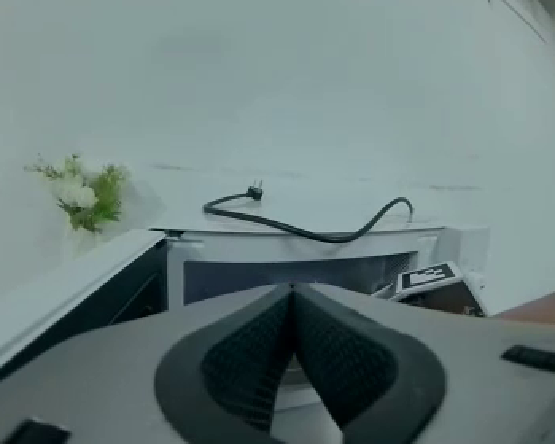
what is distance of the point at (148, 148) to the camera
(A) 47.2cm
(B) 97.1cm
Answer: (A) 47.2cm
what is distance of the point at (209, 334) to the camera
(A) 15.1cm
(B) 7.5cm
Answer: (B) 7.5cm
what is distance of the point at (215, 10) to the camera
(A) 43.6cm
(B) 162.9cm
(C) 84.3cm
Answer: (A) 43.6cm
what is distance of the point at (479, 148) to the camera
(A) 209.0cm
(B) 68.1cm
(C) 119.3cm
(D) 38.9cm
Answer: (B) 68.1cm
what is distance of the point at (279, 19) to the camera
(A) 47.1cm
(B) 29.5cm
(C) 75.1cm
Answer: (A) 47.1cm
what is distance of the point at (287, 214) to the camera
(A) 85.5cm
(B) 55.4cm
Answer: (B) 55.4cm
